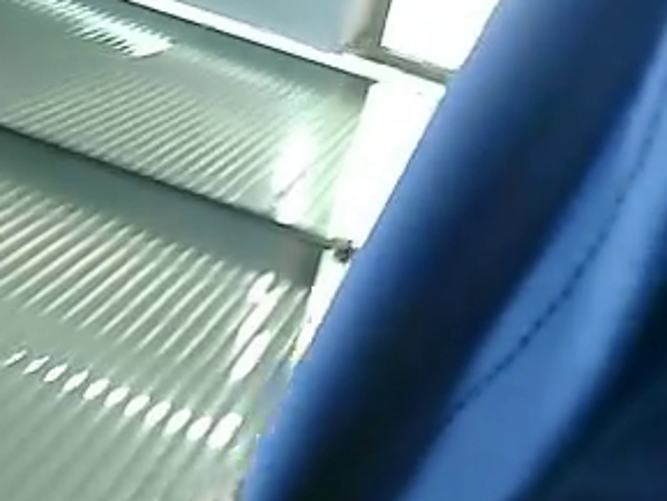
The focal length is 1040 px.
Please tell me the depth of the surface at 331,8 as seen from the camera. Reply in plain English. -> Somewhere near 1.31 m.
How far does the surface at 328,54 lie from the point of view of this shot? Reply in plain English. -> Maybe 1.33 m.
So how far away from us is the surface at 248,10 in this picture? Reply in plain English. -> The surface at 248,10 sits about 1.34 m away.
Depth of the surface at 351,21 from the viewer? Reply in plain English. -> 1.30 m.
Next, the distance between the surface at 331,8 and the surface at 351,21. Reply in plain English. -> Best guess: 0.03 m.
